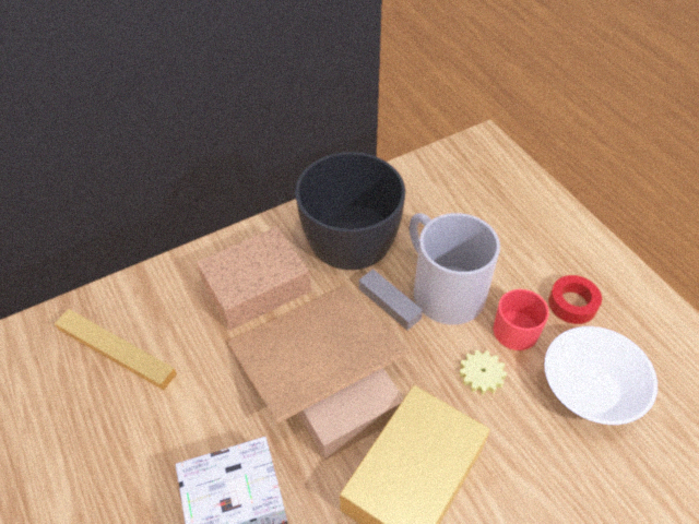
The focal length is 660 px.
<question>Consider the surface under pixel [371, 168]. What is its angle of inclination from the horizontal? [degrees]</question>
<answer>88°.</answer>
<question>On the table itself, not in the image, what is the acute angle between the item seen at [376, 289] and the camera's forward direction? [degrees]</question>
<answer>43°.</answer>
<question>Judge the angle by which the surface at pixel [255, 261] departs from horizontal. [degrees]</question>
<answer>0°.</answer>
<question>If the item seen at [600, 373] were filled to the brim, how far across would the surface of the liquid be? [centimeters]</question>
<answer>10 centimetres.</answer>
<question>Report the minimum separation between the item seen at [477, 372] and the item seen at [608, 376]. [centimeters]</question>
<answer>4 centimetres.</answer>
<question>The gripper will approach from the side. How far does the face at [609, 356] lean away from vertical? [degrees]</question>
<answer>34°.</answer>
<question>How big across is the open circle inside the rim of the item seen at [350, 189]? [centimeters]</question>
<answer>12 centimetres.</answer>
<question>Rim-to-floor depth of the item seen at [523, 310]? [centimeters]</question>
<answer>4 centimetres.</answer>
